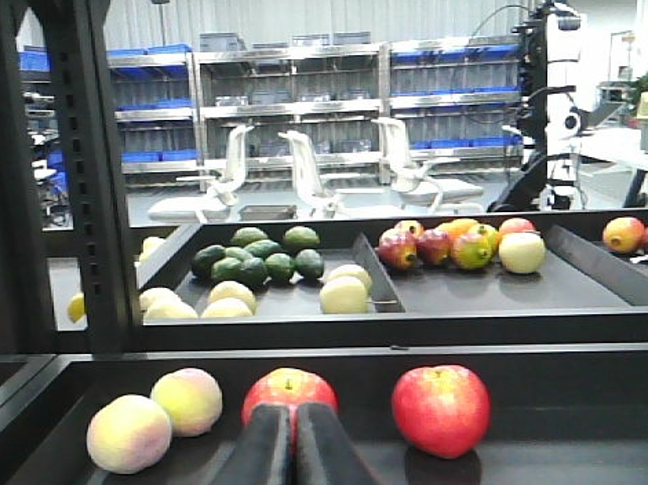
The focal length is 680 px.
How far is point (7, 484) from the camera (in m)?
0.615
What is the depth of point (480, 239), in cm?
135.5
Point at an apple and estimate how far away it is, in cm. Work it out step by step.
Position in the image: (439, 401)
Edges: (393, 411), (490, 411)
Apparent size = 490 - 393 = 97 px
Actual size ≈ 9.5 cm
Depth = focal length × actual size / apparent size = 680 × 9.5 / 97 = 66.6 cm
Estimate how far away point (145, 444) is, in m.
0.677
